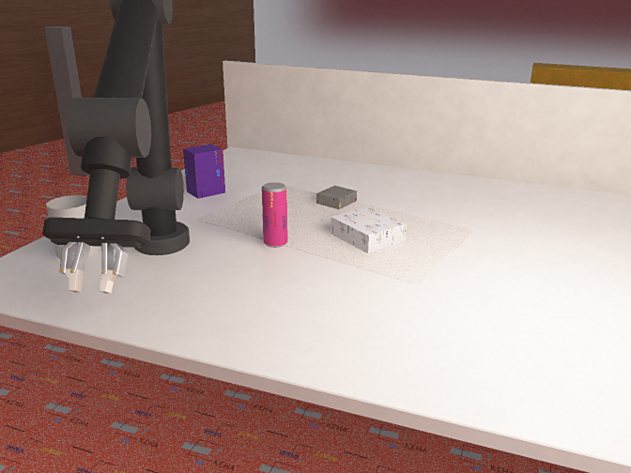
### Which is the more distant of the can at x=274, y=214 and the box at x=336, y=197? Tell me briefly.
The farther one is the box.

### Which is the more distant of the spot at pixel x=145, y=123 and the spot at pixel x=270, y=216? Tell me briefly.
The farther one is the spot at pixel x=270, y=216.

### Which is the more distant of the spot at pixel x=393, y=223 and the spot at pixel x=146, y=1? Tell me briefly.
The farther one is the spot at pixel x=393, y=223.

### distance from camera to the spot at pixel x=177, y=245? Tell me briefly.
The camera is 120.2 centimetres from the spot at pixel x=177, y=245.

